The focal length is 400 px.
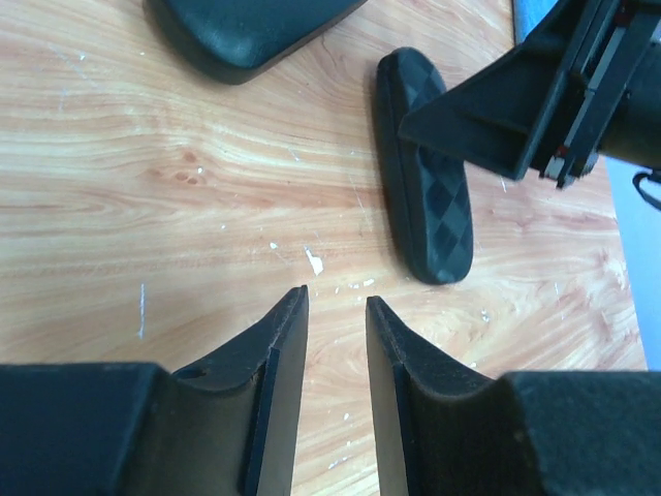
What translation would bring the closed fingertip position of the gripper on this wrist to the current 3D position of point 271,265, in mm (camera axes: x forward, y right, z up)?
(58, -33, 12)

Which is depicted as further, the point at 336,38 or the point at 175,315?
the point at 336,38

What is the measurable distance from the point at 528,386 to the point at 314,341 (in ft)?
0.62

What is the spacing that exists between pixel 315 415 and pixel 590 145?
0.620 feet

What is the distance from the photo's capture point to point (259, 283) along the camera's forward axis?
20.1 cm

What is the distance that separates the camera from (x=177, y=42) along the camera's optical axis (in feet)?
0.57

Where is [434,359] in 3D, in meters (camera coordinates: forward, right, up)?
(0.086, 0.021, -0.023)

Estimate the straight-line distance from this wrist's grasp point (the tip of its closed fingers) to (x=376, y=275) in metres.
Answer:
0.11

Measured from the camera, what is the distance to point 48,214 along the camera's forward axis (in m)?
0.15

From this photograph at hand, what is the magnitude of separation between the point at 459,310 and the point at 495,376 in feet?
0.23

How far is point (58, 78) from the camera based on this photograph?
15.7 cm

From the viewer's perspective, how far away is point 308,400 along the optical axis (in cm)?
20.9

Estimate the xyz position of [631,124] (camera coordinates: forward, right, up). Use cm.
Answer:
(18.6, 13.8, 5.9)

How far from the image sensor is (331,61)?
0.26 meters

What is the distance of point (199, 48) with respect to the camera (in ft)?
0.56

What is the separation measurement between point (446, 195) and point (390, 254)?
5.2cm

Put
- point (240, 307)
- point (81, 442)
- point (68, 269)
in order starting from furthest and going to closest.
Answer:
point (240, 307), point (68, 269), point (81, 442)

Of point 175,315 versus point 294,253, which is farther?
point 294,253

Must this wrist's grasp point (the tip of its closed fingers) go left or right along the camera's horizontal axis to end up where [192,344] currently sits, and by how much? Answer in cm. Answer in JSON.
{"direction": "left", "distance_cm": 6.2}

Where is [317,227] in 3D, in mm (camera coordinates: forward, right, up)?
(232, -11, 14)

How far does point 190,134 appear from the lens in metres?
0.19

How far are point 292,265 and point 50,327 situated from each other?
0.11m

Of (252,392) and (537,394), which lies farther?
(252,392)

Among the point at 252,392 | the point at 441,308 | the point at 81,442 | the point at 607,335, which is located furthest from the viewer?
the point at 607,335

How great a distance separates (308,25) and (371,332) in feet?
0.55

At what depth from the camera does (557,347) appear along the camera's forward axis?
416mm

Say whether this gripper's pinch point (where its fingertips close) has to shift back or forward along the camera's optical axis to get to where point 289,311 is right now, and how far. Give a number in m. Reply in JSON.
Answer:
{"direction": "back", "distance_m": 0.031}
